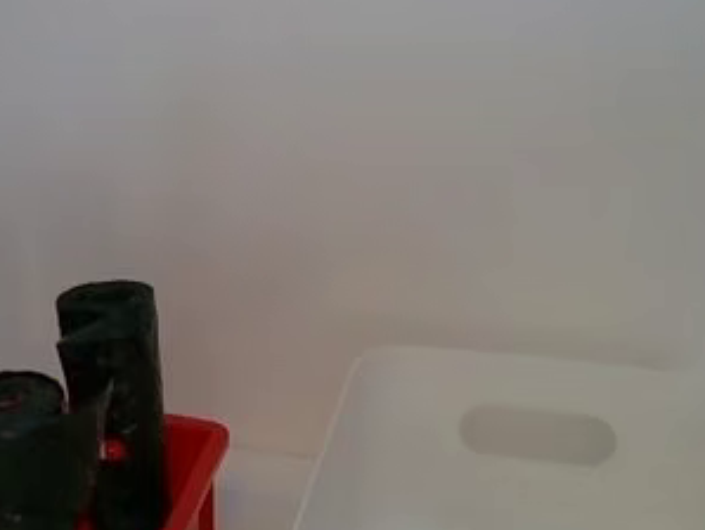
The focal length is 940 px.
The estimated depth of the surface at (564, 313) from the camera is 0.559 m.
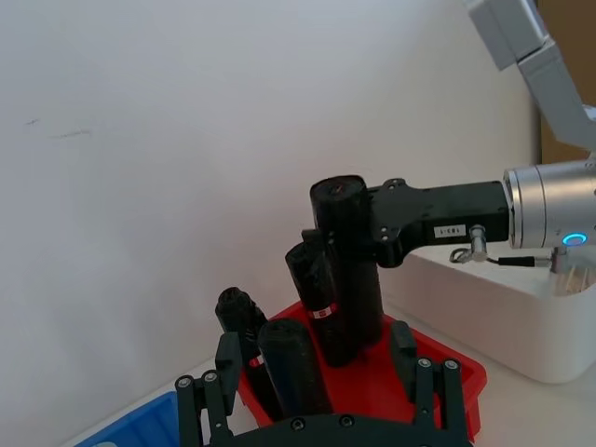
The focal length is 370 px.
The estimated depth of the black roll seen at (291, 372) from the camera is 0.277 m.
